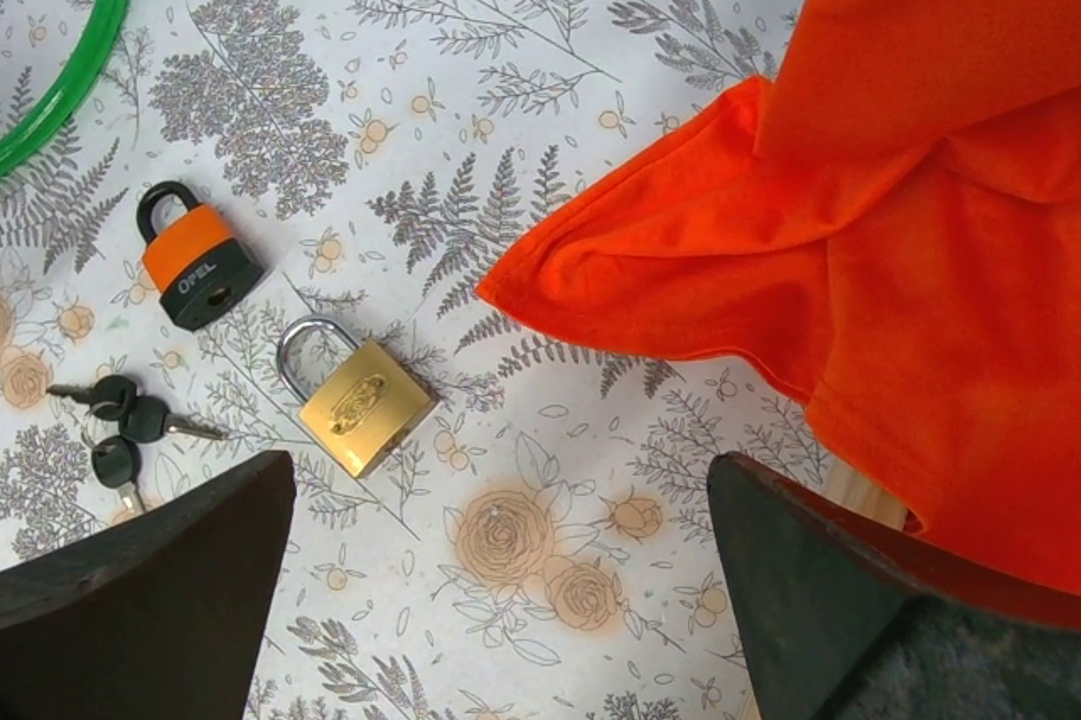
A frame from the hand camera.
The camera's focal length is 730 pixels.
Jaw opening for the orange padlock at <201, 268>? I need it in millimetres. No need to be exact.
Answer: 41 millimetres
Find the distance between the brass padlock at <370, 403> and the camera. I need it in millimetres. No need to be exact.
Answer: 310 millimetres
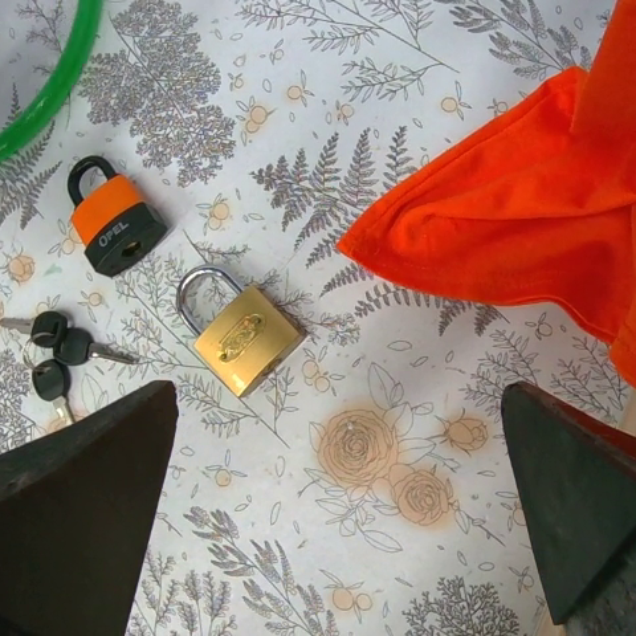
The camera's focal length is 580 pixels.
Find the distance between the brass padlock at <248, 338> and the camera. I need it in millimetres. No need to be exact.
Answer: 301 millimetres
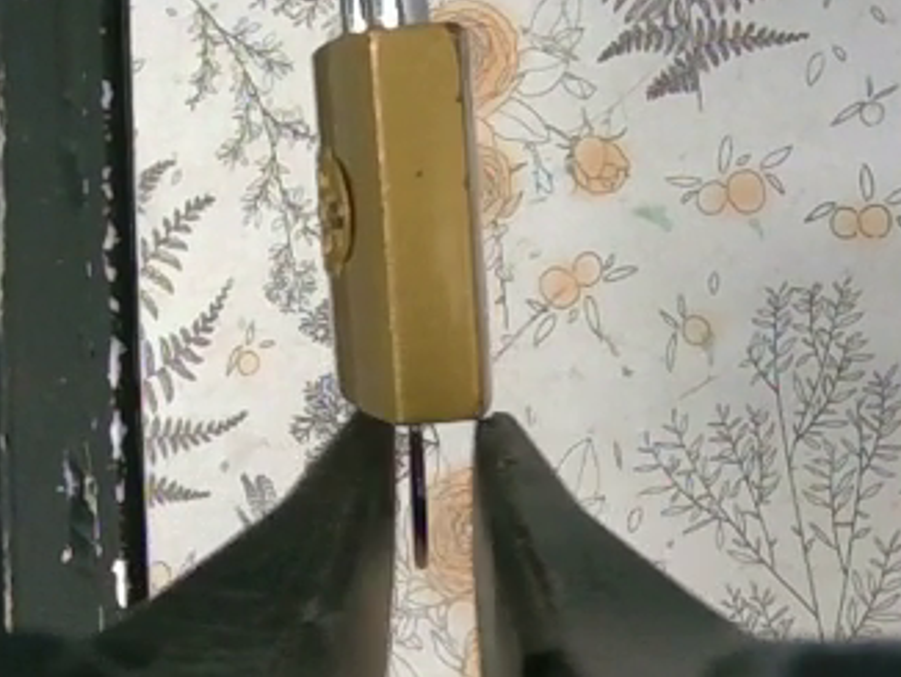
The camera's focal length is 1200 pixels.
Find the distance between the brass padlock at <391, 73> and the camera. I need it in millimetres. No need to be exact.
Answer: 117 millimetres
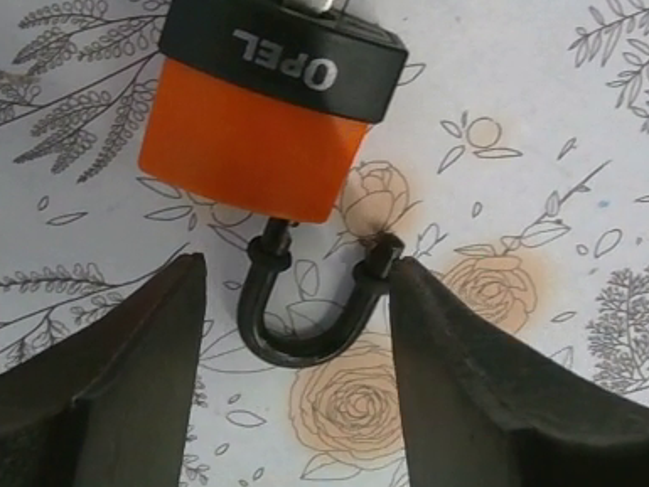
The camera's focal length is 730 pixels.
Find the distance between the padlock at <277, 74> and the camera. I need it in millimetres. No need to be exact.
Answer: 134 millimetres
